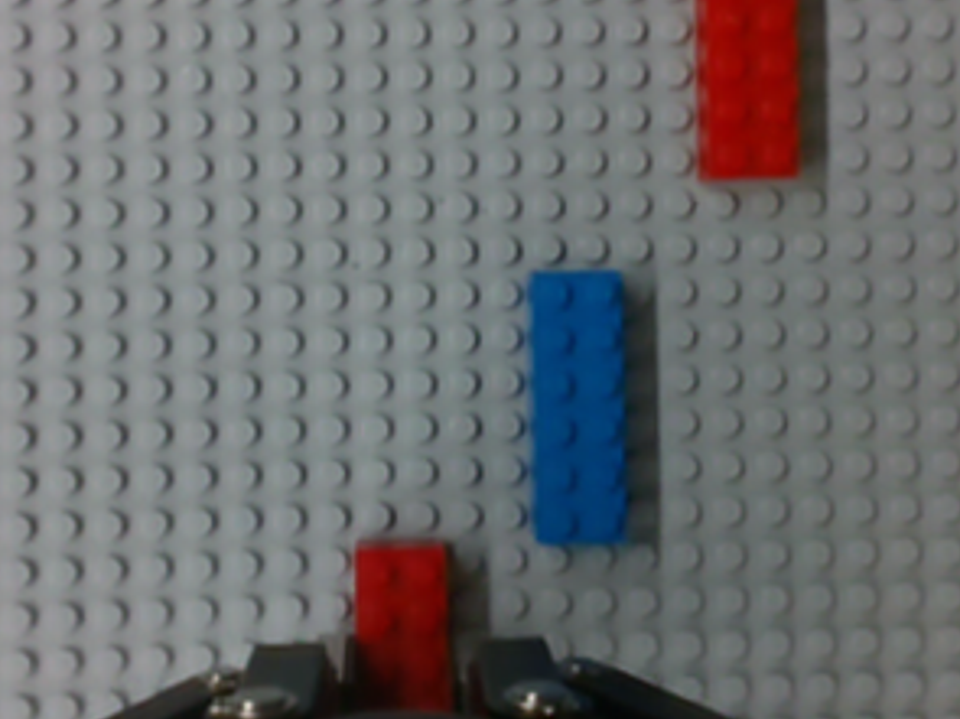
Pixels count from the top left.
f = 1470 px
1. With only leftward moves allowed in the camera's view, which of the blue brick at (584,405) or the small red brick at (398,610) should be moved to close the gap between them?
The blue brick.
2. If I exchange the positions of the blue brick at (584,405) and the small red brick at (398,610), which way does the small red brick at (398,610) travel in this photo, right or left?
Right.
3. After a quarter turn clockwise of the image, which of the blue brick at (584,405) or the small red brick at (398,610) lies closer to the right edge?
The blue brick.
